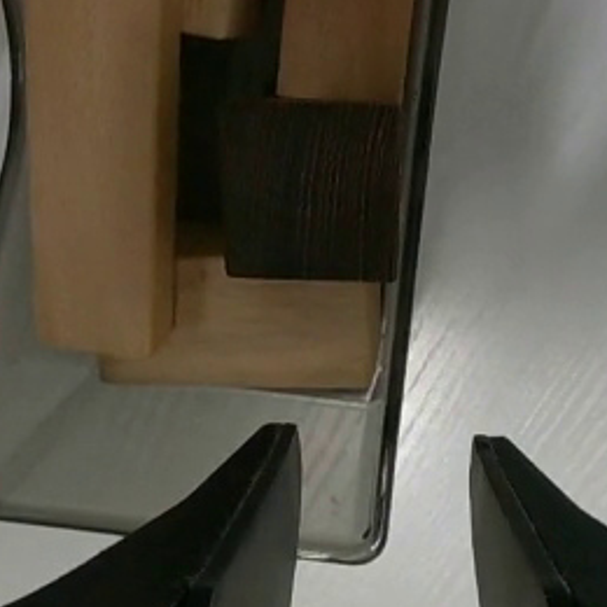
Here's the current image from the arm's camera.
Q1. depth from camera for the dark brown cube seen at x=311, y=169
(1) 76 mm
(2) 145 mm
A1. 2

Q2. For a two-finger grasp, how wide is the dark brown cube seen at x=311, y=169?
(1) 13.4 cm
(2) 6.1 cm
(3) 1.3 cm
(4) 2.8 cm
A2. 4

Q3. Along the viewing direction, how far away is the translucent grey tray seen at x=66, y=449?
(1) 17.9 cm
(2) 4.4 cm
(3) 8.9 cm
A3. 1

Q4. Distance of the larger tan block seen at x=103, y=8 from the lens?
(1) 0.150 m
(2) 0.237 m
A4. 1

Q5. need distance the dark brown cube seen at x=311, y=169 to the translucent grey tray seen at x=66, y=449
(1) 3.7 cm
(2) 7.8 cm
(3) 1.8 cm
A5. 2

